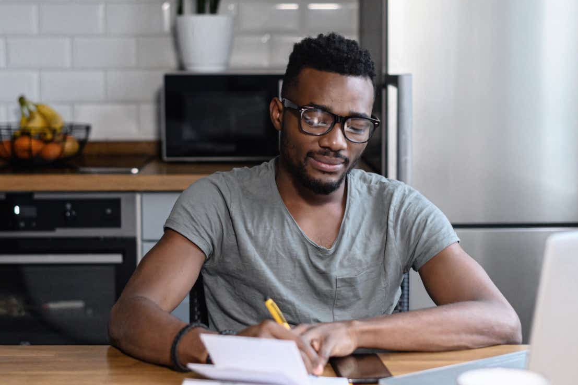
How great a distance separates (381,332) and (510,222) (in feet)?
4.54

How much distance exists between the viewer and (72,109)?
3.35 m

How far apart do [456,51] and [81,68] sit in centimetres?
145

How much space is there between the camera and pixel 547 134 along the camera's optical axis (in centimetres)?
269

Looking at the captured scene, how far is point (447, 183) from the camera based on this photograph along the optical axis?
8.77 feet

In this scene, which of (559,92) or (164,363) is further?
(559,92)

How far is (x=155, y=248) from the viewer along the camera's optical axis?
172 centimetres

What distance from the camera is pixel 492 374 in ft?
3.15

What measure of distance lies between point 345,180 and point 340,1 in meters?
1.59

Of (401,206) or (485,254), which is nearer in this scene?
(401,206)

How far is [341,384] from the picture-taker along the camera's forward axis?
47.5 inches

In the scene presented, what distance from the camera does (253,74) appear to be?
115 inches

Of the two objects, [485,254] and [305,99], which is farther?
[485,254]

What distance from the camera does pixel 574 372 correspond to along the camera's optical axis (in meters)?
1.03

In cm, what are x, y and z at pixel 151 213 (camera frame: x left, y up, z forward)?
(42, -7, 270)

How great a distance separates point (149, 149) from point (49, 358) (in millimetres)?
2043

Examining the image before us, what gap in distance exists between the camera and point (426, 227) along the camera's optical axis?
176 cm

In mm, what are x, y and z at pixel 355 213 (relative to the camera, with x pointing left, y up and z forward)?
(-136, -44, 1820)

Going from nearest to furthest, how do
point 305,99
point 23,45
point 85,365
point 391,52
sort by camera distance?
1. point 85,365
2. point 305,99
3. point 391,52
4. point 23,45

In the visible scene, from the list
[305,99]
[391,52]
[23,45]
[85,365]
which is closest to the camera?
[85,365]

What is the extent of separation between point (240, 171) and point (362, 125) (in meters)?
0.29

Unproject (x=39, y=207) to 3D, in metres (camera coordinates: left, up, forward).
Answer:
(0.76, -0.05, 2.68)

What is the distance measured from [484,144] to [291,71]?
3.34 ft
